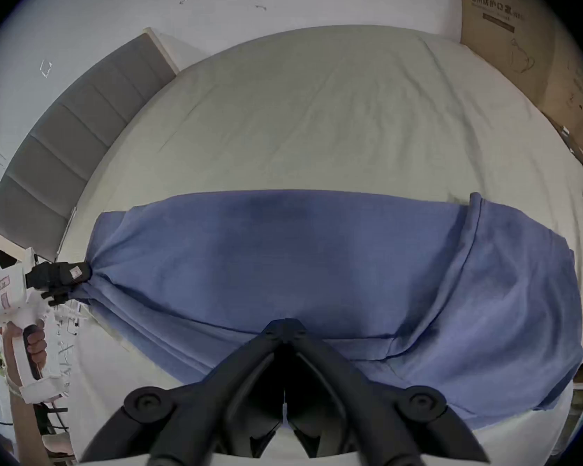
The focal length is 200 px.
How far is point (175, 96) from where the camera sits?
45.6cm

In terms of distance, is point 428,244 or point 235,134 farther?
point 235,134

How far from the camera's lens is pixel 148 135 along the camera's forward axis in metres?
0.363

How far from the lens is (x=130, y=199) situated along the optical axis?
0.850 feet

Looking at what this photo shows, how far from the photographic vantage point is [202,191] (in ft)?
0.694

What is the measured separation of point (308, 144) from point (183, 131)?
0.846ft

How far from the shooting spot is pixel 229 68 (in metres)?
0.425

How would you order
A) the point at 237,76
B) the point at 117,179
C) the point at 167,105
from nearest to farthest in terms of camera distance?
the point at 117,179 < the point at 237,76 < the point at 167,105

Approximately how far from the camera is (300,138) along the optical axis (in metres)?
0.209

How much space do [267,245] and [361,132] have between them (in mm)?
160

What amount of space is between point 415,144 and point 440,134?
0.046 meters

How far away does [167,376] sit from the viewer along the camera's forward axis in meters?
0.131

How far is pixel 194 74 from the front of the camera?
0.544 m

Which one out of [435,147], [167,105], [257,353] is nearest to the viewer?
[257,353]

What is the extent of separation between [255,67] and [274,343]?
0.548 metres

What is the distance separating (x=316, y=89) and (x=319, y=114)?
0.077m

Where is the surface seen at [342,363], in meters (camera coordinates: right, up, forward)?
(0.020, -0.050, 0.065)

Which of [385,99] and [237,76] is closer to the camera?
[385,99]

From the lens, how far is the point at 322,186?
6.86 inches

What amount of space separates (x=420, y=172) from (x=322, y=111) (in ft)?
0.472

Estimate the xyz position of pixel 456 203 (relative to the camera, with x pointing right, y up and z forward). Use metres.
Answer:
(0.146, 0.027, 0.135)

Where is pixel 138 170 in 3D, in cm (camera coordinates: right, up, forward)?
(-29.1, 12.3, 29.4)

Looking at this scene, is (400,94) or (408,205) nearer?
(408,205)
